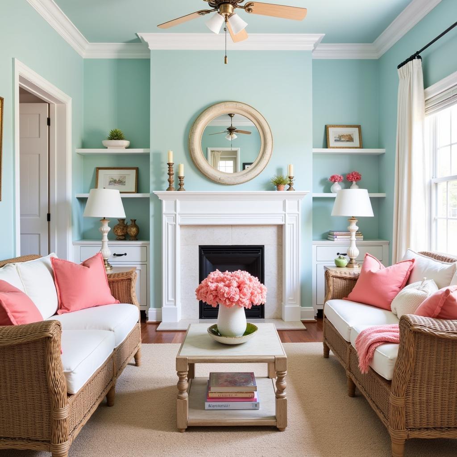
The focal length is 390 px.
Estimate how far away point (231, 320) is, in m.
2.201
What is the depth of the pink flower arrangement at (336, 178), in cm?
441.0
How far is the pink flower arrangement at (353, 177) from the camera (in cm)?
441.4
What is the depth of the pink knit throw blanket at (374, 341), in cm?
211.5
